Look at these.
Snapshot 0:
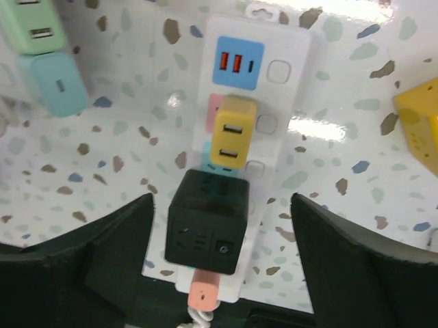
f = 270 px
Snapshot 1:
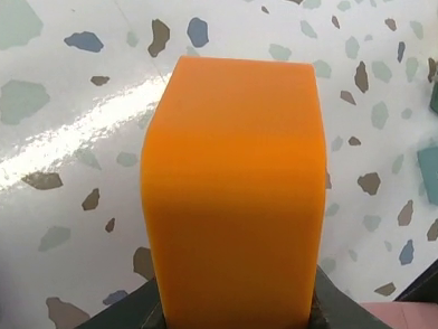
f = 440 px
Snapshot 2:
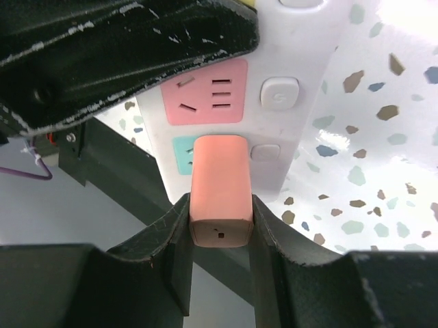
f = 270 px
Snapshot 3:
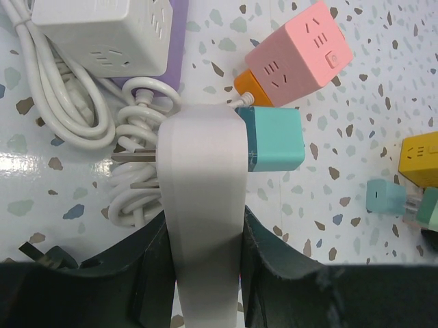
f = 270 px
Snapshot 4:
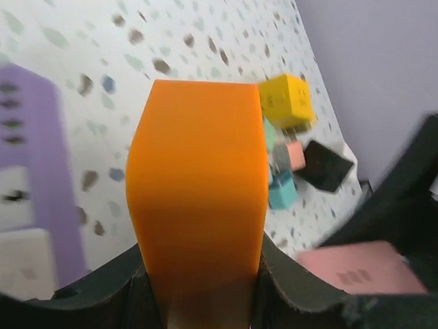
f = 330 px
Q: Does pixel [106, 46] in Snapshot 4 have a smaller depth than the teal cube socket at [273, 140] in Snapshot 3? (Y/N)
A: N.
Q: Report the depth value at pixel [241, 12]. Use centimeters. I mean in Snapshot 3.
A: 30.2 cm.
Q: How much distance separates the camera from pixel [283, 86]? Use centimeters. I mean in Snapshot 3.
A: 23.7 cm.
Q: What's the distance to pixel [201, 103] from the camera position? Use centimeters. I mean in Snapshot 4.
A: 9.2 cm.
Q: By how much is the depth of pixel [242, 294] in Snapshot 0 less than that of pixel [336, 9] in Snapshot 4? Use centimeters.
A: 26.0 cm.
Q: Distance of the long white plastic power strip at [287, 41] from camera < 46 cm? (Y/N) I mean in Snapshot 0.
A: Y.
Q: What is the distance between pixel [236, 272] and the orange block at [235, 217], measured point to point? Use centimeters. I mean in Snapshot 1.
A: 1.4 cm.
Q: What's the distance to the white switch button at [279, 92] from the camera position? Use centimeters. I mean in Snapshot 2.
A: 11.0 cm.
